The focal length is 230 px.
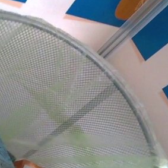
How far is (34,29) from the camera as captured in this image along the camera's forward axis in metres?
0.260

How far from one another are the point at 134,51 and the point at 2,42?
63.5 centimetres

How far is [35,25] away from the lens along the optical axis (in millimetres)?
257

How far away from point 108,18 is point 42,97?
484mm

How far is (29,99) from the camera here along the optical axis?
341 mm

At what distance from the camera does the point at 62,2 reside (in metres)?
0.597

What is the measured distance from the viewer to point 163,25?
2.478 ft

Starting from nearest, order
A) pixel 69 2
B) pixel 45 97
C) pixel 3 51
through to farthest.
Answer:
pixel 3 51, pixel 45 97, pixel 69 2

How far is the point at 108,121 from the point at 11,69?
141 millimetres

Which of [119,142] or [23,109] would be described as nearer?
[119,142]

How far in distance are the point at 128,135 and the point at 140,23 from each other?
0.588m

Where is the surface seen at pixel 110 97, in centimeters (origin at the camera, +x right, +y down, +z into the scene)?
(3.4, 1.7, 30.0)

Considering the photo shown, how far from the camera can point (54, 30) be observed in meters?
0.269

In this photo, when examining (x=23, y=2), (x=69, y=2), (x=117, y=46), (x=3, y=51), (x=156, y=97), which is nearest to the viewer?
(x=3, y=51)

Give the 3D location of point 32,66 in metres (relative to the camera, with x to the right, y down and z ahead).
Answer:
(-0.065, -0.021, 0.297)

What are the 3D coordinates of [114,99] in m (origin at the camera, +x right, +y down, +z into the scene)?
(0.039, 0.021, 0.298)

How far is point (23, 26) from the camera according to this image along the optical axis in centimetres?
25.1

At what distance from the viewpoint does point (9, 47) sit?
261mm

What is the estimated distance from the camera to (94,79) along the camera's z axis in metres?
0.302

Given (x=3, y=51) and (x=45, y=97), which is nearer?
(x=3, y=51)

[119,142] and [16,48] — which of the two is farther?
[119,142]

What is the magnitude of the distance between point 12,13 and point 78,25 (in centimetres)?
48.5

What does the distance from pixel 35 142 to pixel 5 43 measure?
19.3 centimetres
